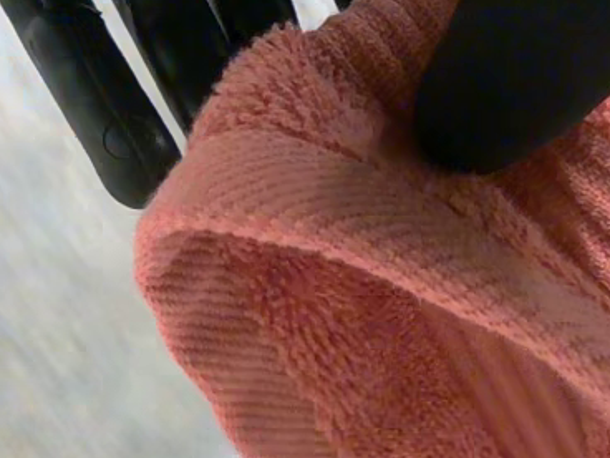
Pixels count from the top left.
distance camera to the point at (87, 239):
0.668 m
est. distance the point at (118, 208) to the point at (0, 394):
0.211 m
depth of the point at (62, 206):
0.660 m
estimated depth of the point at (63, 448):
0.660 m
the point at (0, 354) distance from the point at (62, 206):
0.154 m
